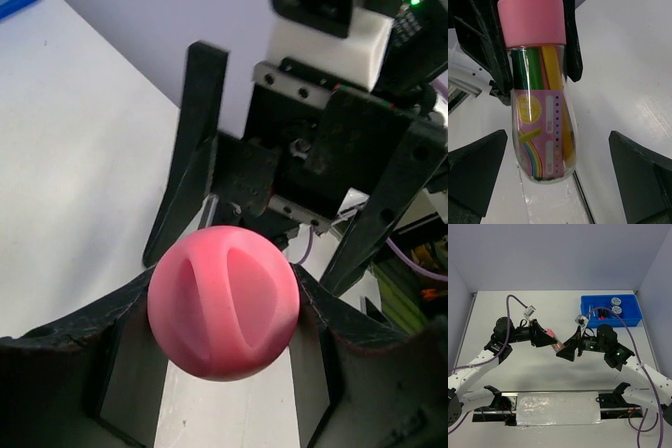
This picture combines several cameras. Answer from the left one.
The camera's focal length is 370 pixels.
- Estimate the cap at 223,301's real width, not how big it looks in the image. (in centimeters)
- about 4.3cm
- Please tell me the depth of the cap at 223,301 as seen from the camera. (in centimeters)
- about 9.6cm
